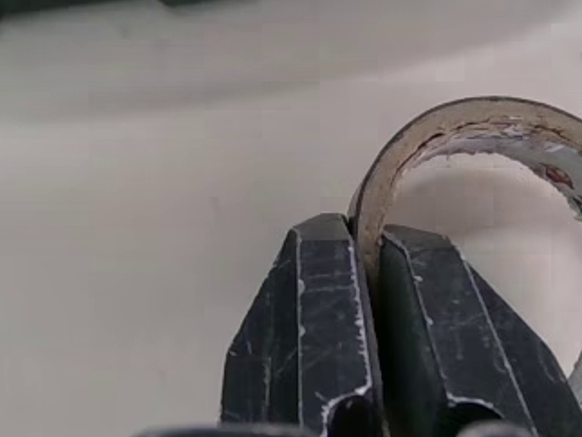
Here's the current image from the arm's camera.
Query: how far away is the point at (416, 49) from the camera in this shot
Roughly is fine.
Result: 0.13 meters
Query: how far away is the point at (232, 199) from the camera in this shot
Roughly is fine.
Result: 0.12 meters
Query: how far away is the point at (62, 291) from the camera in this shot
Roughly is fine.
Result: 0.11 meters
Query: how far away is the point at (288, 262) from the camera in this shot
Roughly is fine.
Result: 0.10 meters
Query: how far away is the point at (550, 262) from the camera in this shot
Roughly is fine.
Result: 0.11 meters
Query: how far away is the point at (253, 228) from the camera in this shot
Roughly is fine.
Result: 0.12 meters
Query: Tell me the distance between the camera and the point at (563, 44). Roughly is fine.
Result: 0.13 meters
